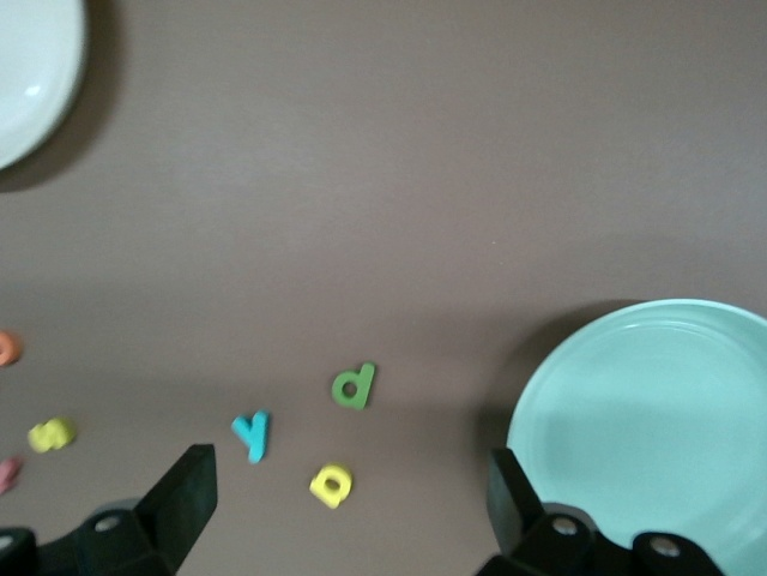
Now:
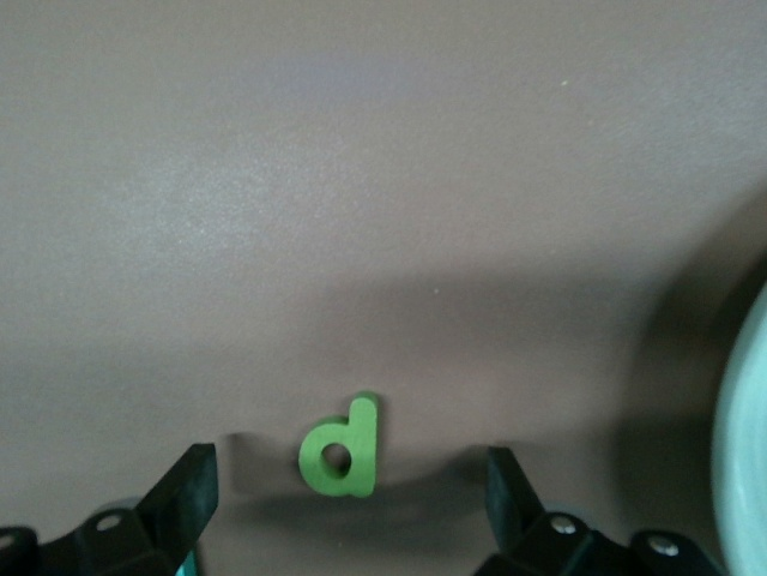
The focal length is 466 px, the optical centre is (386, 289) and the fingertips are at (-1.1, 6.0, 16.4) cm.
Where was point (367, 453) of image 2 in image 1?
[364, 390]
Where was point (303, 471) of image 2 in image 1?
[333, 391]
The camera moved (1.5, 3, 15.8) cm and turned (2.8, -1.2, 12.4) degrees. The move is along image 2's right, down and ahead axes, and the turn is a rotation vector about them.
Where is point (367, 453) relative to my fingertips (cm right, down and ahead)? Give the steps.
In image 1: (364, 390)
Lens distortion: small
Without the rotation = (364, 390) rotated by (-2.8, 1.2, -12.4) degrees = (398, 415)
Shift in y = 415 - 453 = -38 px
Pixels from centre = 415 - 289 = 126 px
Depth = (focal length · move down - pixels from centre · move ahead) / shift = (466 · 3 - 126 · 15.8) / (-38) = (1398 - 1990.8) / (-38) = -592.8 / (-38) = 15.6 cm
Right of the camera = (x - centre x) · depth / focal length = (367 - 386) · 15.6 / 466 = -0.6 cm
Down from the camera = (y - centre y) · depth / focal length = (453 - 289) · 15.6 / 466 = 5.5 cm
Offset = (right, down, depth) - fingertips = (-0.6, 5.5, 15.6) - (-1.1, 6.0, 16.4) = (0.5, -0.5, -0.8) cm
Would closing now pinch that exact spot? yes
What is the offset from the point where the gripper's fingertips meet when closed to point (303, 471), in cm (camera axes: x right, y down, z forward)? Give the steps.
In image 1: (333, 391)
Lens distortion: small
Without the rotation = (333, 391) rotated by (-2.8, 1.2, -12.4) degrees = (368, 423)
Shift in x = 368 - 303 = 65 px
Pixels from centre = 368 - 386 = -18 px
Depth = (focal length · move right - pixels from centre · move ahead) / shift = (466 · 1.5 - (-18) · 15.8) / 65 = (699 - (-284.4)) / 65 = 983.4 / 65 = 15.1 cm
Right of the camera = (x - centre x) · depth / focal length = (303 - 386) · 15.1 / 466 = -2.7 cm
Down from the camera = (y - centre y) · depth / focal length = (471 - 289) · 15.1 / 466 = 5.9 cm
Offset = (right, down, depth) - fingertips = (-2.7, 5.9, 15.1) - (-1.1, 6.0, 16.4) = (-1.6, -0.1, -1.3) cm
Would closing now pinch that exact spot? yes
